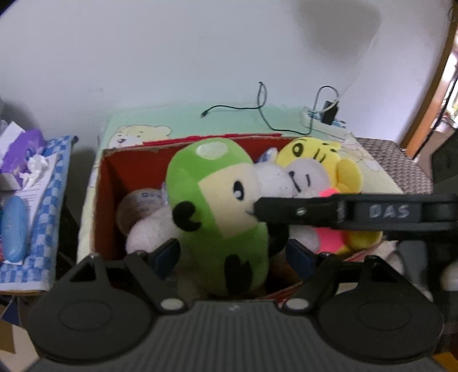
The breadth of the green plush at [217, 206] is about 52 mm.
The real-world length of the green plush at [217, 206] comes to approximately 119 mm.
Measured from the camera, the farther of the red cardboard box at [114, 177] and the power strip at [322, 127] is the power strip.
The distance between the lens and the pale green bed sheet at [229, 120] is 561 mm.
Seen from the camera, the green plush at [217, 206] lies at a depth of 140 mm.
